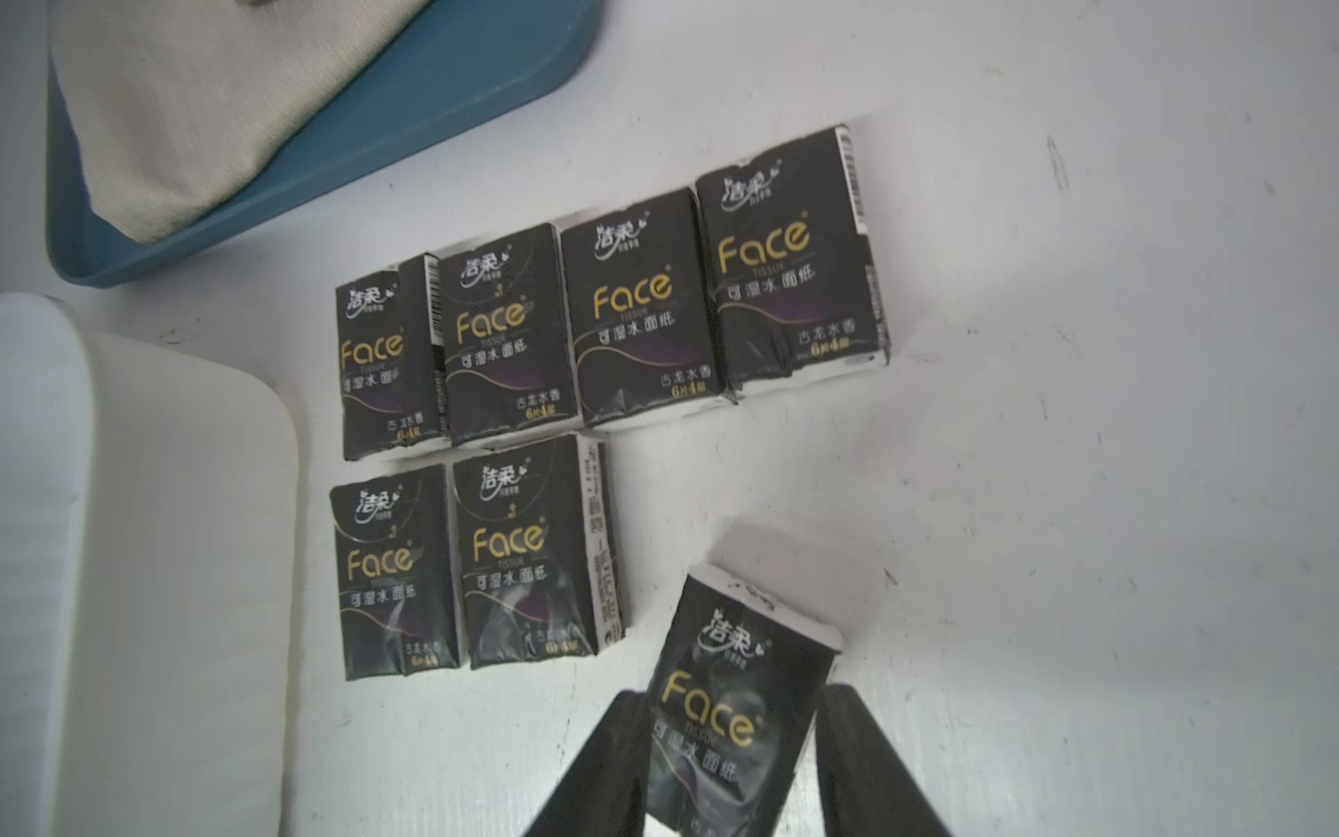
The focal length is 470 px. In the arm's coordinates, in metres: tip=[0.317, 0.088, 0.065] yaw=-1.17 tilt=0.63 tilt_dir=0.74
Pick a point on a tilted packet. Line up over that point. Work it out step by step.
Tilted packet: pixel (753, 637)
Going straight down, the gripper lands at: (728, 655)
Offset right in the image ≈ 0.007 m
Offset up in the image ≈ 0.004 m
Image right, in the arm's axes = (cos(yaw), sin(yaw)) = (cos(-1.17), sin(-1.17)) = (0.390, -0.921)
Image up, in the arm's axes = (-sin(yaw), cos(yaw)) = (0.921, 0.390)
Move = offset right × image right + offset up × image up = 0.007 × (0.390, -0.921) + 0.004 × (0.921, 0.390) = (0.006, -0.005) m
Target = tip + move = (0.317, 0.088) + (0.006, -0.005) = (0.323, 0.083) m
Length of the move = √(0.006² + (-0.005)²) = 0.008 m
Lined up before moving (within 0.02 m)? 0.008 < 0.02, so yes
